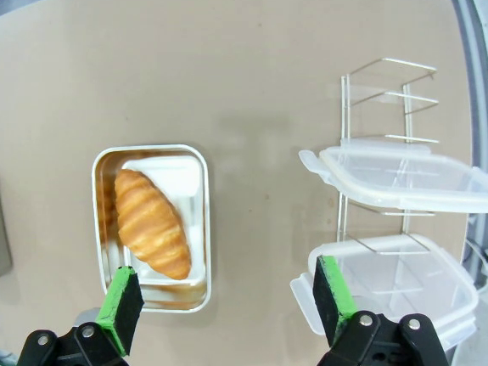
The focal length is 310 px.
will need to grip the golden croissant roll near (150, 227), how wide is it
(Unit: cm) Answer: 7.1 centimeters
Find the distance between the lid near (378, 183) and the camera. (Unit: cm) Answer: 21.0 centimeters
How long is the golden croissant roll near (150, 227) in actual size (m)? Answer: 0.126 meters
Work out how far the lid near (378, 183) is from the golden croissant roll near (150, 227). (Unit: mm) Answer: 232 millimeters
